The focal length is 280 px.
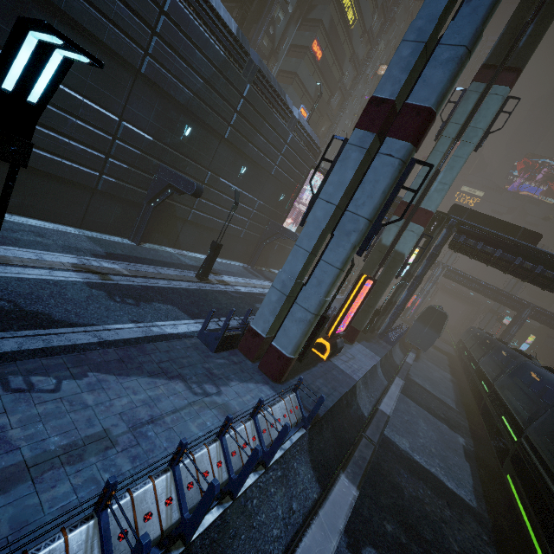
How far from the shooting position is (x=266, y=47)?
29625 mm

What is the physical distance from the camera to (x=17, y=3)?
9648 mm

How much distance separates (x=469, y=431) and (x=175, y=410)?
20.4 m

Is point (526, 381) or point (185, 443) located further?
point (526, 381)

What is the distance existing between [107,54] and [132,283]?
10.0 metres

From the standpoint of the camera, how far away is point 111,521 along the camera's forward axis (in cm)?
377

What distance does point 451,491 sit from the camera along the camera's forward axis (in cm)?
1130

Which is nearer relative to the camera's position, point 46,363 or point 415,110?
point 46,363

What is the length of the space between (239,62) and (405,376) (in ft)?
77.8

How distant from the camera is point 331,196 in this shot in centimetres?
951

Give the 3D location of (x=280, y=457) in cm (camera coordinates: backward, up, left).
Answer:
(-723, -471, -8)

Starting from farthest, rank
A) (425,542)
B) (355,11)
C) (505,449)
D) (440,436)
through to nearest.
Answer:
(355,11), (440,436), (505,449), (425,542)

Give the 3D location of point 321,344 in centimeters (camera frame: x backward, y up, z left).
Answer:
(-1430, -346, -230)

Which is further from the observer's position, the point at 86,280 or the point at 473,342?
the point at 473,342

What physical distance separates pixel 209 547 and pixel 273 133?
74.6ft

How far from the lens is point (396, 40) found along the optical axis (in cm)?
4919

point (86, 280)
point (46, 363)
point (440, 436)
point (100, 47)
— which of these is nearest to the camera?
point (46, 363)

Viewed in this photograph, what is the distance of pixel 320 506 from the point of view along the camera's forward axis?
679 cm

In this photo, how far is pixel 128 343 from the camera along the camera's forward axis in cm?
827

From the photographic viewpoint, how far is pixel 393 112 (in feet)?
29.6

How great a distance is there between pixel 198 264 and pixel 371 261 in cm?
1199

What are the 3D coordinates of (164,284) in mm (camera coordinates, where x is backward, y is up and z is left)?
(-13383, -355, 5458)

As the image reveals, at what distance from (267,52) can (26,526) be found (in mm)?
38340
